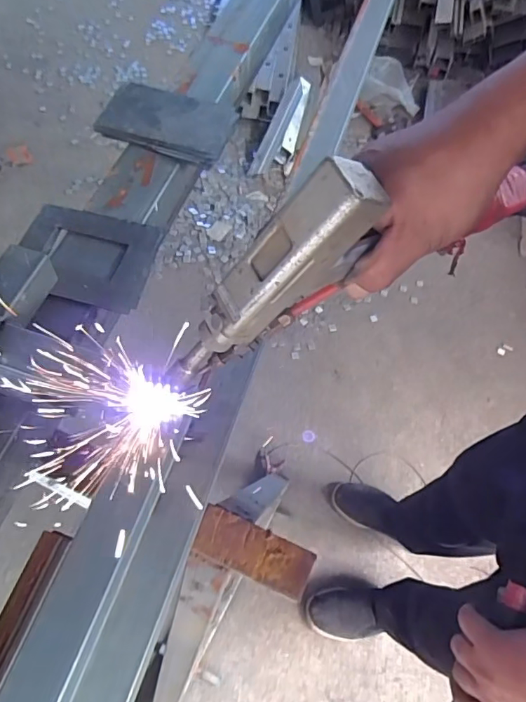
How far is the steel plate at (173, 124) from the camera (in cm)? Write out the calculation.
Edges: (105, 107), (228, 139)
Real span ≈ 17.4 cm
Span in the image = √((228 - 105)² + (139 - 107)²) = 127 px
Focal length ≈ 490 px
Depth = focal length · real span / span in the image = 490 · 17.4 / 127 = 67.1 cm
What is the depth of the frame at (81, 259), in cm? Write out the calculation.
Edges: (21, 239), (148, 273)
Real span ≈ 15.4 cm
Span in the image = √((148 - 21)² + (273 - 239)²) = 131 px
Depth = focal length · real span / span in the image = 490 · 15.4 / 131 = 57.6 cm
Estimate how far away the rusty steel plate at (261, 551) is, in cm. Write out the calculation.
Edges: (198, 528), (309, 576)
Real span ≈ 12.6 cm
Span in the image = √((309 - 198)² + (576 - 528)²) = 121 px
Depth = focal length · real span / span in the image = 490 · 12.6 / 121 = 51.0 cm
